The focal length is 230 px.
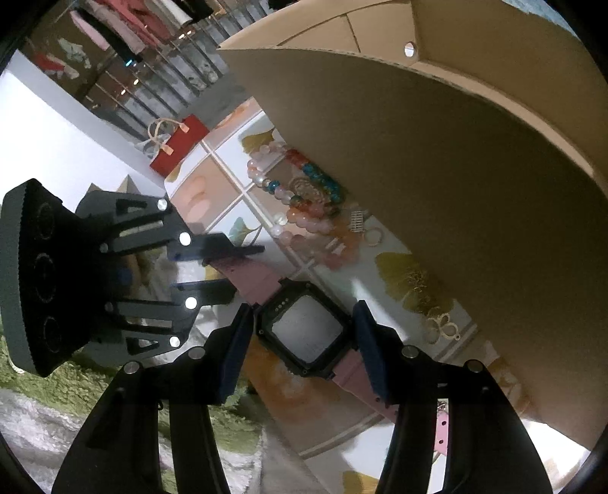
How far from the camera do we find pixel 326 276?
152mm

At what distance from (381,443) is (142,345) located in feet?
0.529

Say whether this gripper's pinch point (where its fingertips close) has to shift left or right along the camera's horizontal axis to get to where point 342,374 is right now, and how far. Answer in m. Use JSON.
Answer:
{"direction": "right", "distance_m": 0.020}

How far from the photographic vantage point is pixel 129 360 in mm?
105

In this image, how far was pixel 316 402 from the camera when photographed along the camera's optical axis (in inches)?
4.90

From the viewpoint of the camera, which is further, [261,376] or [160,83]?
[160,83]

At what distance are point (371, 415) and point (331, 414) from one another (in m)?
0.025

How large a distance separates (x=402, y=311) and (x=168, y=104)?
255.7 centimetres

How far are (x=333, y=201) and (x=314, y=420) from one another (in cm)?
15.1

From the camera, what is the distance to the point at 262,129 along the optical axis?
0.786ft

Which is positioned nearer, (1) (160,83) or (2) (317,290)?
(2) (317,290)

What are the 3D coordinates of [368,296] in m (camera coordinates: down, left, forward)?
(0.027, -0.040, 0.136)

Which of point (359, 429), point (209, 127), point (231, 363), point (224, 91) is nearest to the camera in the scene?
point (231, 363)

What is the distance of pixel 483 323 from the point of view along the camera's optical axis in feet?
0.304

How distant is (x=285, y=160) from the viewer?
0.204 metres

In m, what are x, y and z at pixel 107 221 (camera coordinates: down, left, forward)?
(-0.019, 0.122, 0.108)

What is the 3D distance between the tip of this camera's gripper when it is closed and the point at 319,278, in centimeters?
3.2

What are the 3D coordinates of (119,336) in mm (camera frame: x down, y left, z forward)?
(53, 114, 105)

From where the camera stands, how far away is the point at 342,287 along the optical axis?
0.144m

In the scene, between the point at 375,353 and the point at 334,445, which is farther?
the point at 334,445

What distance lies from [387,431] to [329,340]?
0.236 feet

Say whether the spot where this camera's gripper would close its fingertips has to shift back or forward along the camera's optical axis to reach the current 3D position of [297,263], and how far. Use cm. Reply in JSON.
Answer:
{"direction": "forward", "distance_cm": 3.5}

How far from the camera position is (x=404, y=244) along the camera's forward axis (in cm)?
13.5

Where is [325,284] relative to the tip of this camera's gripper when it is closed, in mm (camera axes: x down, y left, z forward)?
(-15, -14, 21)

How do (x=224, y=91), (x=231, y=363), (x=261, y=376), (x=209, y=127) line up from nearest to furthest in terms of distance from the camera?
(x=231, y=363) → (x=261, y=376) → (x=209, y=127) → (x=224, y=91)

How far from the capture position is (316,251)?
0.161m

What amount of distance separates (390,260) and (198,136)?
1261 mm
